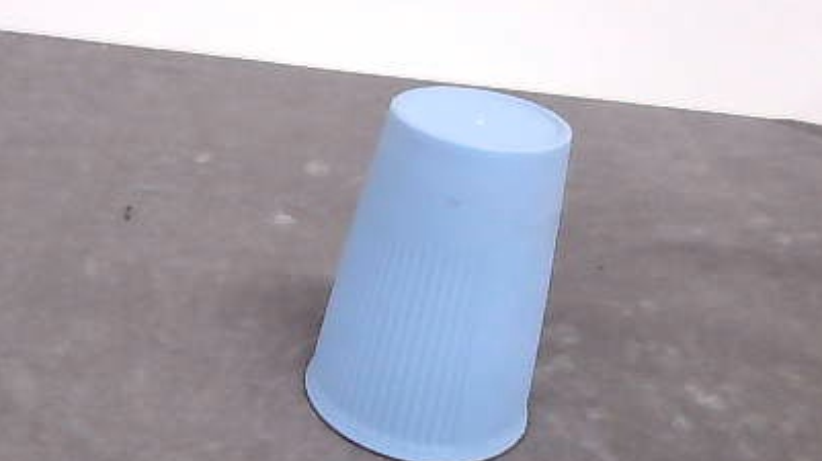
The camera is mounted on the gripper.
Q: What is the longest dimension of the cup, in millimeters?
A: Around 125 mm long.
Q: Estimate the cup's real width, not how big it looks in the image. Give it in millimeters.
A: Something like 69 mm.
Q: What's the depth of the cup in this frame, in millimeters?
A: Its depth is about 303 mm.
